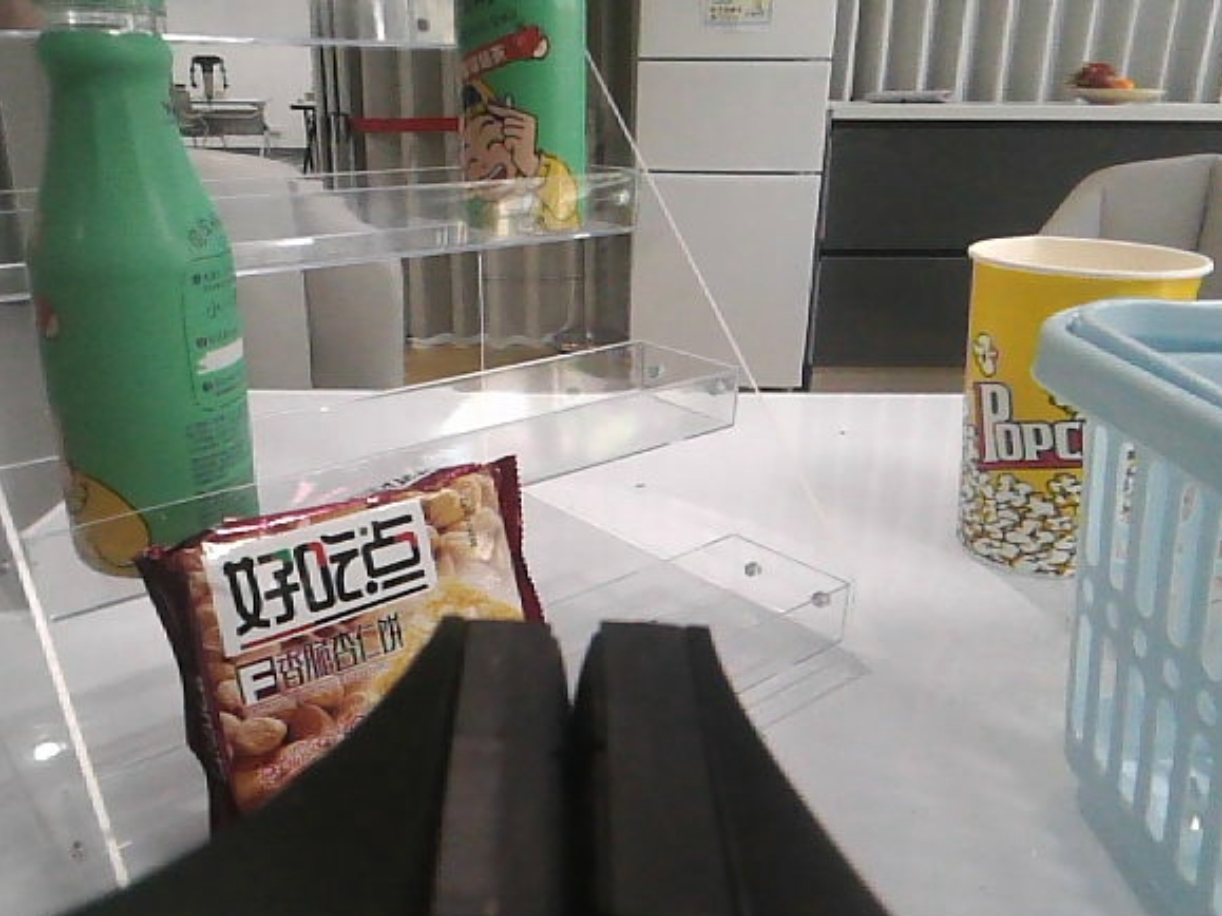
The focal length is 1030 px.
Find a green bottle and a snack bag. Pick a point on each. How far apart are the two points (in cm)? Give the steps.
Green bottle: at (131, 254), depth: about 33.3 cm
Snack bag: at (294, 613), depth: about 34.7 cm
Gap across the image: about 12.6 cm
Depth gap = 34.7 - 33.3 = 1.4 cm
Straight-line distance = sqrt(gap across the image^2 + depth gap^2) = sqrt(12.6^2 + 1.4^2) = 12.7 cm
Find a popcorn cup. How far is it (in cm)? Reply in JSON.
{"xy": [1022, 437], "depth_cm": 57.0}
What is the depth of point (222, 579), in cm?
33.5
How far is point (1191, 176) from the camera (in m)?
1.652
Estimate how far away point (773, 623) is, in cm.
54.3
